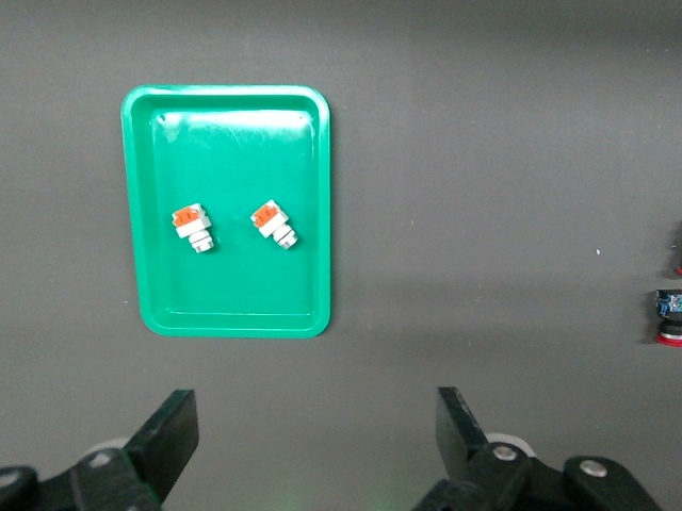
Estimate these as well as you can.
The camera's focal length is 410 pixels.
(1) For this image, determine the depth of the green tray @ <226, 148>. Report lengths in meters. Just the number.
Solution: 0.550
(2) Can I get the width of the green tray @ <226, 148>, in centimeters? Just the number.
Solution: 26.5
